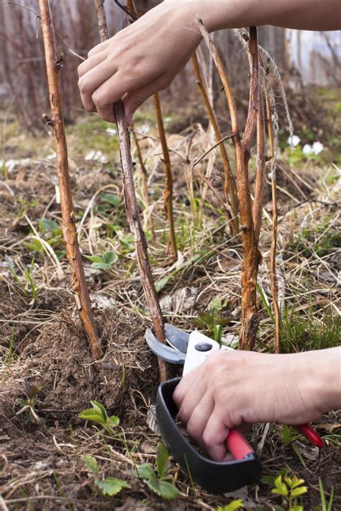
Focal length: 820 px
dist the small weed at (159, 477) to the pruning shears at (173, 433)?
Straight-line distance, the small weed at (159, 477) to the pruning shears at (173, 433): 7.7 cm.
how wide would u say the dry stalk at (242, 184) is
The width across the dry stalk at (242, 184) works out to 1.5 cm.
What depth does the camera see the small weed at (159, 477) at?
The small weed at (159, 477) appears at a camera distance of 100.1 cm.
